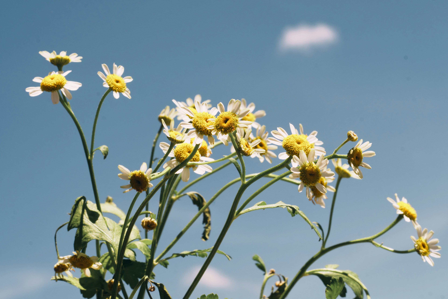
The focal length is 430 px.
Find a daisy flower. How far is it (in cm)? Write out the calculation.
Location: (54, 85)
Edge pixels: (25, 89), (82, 84)
Span in the image = sqrt((82 - 25)^2 + (89 - 84)^2) = 57 px
Real span ≈ 2.1 cm
Depth = focal length * real span / span in the image = 430 * 2.1 / 57 = 15.8 cm
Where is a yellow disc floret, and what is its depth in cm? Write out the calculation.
Location: (296, 144)
Edge pixels: (282, 142), (313, 146)
Span in the image = sqrt((313 - 282)^2 + (146 - 142)^2) = 31 px
Real span ≈ 1.0 cm
Depth = focal length * real span / span in the image = 430 * 1.0 / 31 = 13.9 cm
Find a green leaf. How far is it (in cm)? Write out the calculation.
Location: (282, 205)
Edge pixels: (242, 210), (318, 231)
Span in the image = sqrt((318 - 242)^2 + (231 - 210)^2) = 79 px
Real span ≈ 2.5 cm
Depth = focal length * real span / span in the image = 430 * 2.5 / 79 = 13.6 cm
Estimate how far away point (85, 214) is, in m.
0.151
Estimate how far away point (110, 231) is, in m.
0.153
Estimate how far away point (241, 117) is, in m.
0.133
